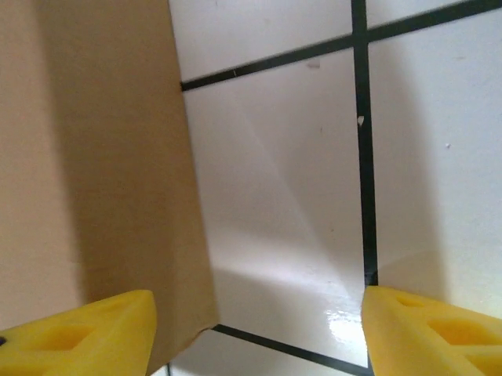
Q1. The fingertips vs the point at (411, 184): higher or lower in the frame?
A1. lower

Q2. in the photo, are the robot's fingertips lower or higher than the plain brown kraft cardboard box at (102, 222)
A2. lower

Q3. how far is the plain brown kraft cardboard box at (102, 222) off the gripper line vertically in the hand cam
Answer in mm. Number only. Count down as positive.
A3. -20

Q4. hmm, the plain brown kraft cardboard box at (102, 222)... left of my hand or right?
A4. left

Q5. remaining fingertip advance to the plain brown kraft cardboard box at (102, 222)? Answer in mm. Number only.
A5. 14

